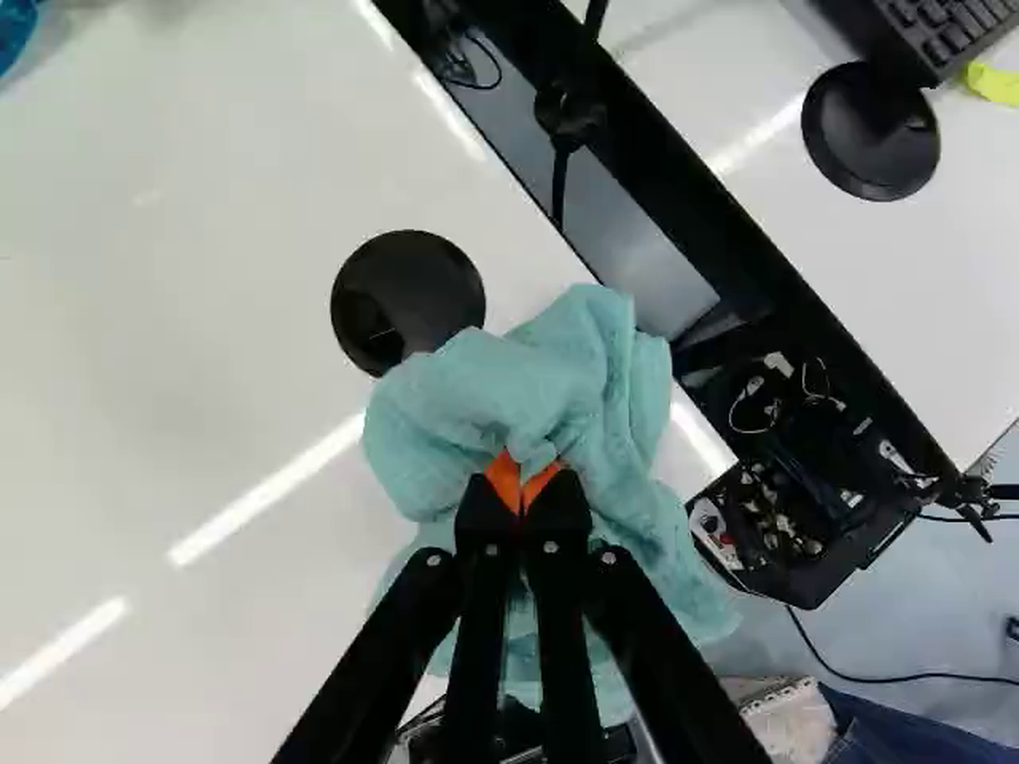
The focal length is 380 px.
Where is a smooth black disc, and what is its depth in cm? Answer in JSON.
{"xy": [381, 287], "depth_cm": 22.0}
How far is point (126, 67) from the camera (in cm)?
22.9
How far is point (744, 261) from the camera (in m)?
0.233
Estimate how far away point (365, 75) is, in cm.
22.8
